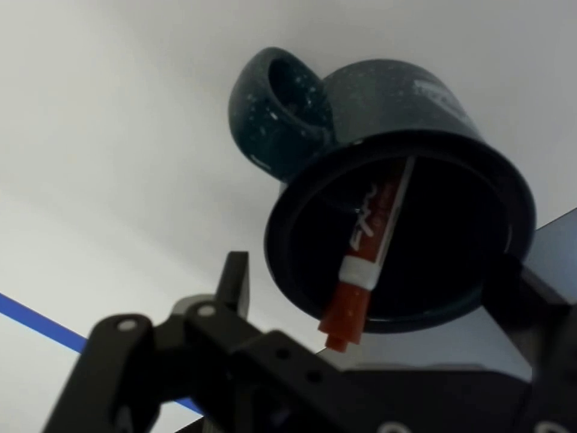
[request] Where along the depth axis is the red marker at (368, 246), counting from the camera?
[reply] 19.6 centimeters.
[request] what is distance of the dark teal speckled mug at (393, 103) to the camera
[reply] 17.5 centimeters.
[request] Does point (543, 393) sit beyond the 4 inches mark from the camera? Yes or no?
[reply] No.
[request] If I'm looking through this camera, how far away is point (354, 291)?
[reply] 19.4 centimeters.
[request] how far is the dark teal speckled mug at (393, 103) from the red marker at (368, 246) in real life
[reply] 6.2 centimeters.
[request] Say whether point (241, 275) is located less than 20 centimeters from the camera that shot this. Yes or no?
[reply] Yes.
